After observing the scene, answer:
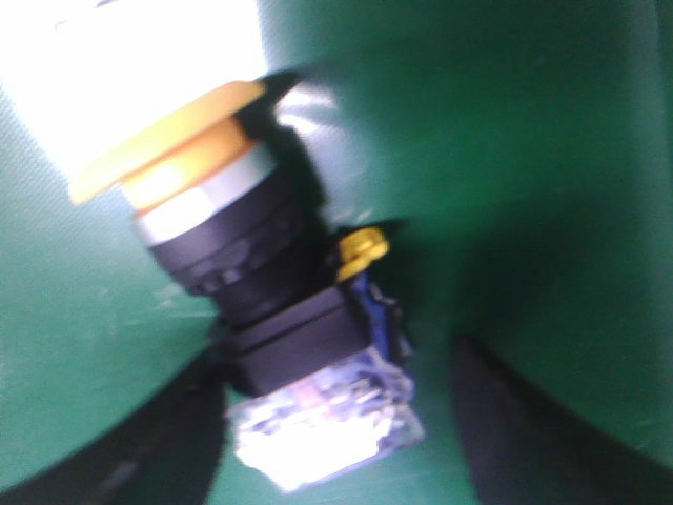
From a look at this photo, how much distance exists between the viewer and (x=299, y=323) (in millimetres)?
91

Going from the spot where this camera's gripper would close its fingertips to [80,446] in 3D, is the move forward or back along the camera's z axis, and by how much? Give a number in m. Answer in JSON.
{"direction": "forward", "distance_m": 0.026}

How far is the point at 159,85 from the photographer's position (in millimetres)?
113

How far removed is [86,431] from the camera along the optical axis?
14.1cm

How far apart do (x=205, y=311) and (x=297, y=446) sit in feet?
0.144

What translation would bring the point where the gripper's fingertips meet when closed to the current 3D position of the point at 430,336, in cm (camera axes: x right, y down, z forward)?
(2.2, -0.8, 1.2)

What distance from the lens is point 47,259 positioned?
0.416 ft

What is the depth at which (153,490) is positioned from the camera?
0.212 ft

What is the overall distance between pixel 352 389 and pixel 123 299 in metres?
0.066

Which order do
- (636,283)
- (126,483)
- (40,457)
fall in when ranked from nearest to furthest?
(126,483)
(636,283)
(40,457)

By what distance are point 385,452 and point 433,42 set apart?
8.5 cm

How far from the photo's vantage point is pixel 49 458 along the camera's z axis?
145 mm

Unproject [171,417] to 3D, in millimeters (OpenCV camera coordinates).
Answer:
(-27, 28, 83)

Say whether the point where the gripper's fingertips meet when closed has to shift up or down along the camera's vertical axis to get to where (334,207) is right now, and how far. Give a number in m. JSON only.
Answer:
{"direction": "up", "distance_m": 0.040}

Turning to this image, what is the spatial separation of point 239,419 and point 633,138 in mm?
104

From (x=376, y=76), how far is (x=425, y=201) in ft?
0.099

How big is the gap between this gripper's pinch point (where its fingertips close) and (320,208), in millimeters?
40

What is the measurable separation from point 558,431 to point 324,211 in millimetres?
67

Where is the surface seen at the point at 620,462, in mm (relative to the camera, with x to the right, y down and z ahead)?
(37, 29, 68)

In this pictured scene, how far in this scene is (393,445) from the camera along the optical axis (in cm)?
10.1

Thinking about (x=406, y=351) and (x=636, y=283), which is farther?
(x=636, y=283)

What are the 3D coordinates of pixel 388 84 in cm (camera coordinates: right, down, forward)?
(1.0, -3.4, 11.3)

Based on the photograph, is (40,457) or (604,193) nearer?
(604,193)

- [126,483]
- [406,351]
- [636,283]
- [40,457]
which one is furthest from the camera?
[40,457]

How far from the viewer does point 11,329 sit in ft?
0.437

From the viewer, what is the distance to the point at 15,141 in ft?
0.388
